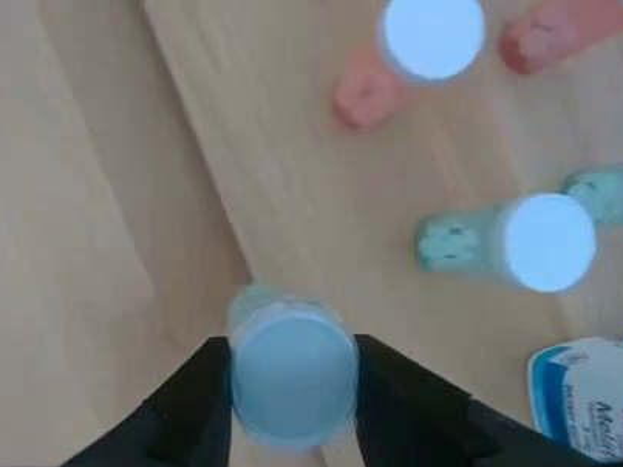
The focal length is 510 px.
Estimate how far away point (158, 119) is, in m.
0.230
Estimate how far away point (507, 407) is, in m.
0.201
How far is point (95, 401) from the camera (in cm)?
23.5
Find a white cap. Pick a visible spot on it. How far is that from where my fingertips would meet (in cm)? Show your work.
Where the fingertips would meet: pixel (292, 364), depth ≈ 10.9 cm
White cap: pixel (433, 30), depth ≈ 13.0 cm
Forward = object depth - fingertip depth = 13.0 - 10.9 = 2.1 cm
Right of the fingertips ≈ 3.8 cm
Down from the fingertips ≈ -8.2 cm
Distance = √(forward² + right² + down²) = √(2.1² + 3.8² + (-8.2)²) = 9.3 cm
